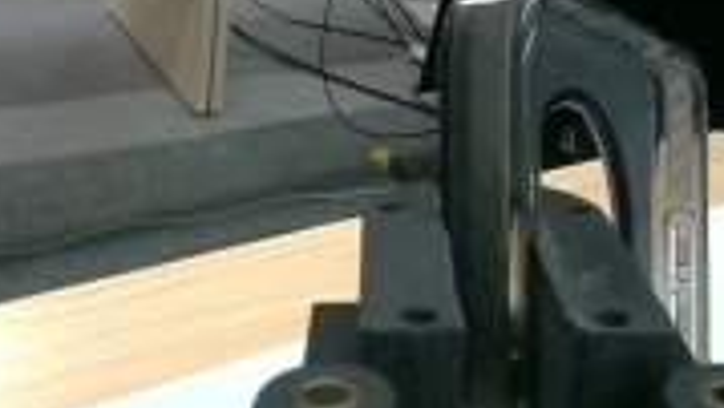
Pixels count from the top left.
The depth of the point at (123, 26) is 214 centimeters.
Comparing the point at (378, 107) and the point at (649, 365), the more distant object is the point at (378, 107).
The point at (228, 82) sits 201 centimeters from the camera.
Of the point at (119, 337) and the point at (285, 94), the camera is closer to the point at (119, 337).
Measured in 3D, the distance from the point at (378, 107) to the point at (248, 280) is 154 centimeters.
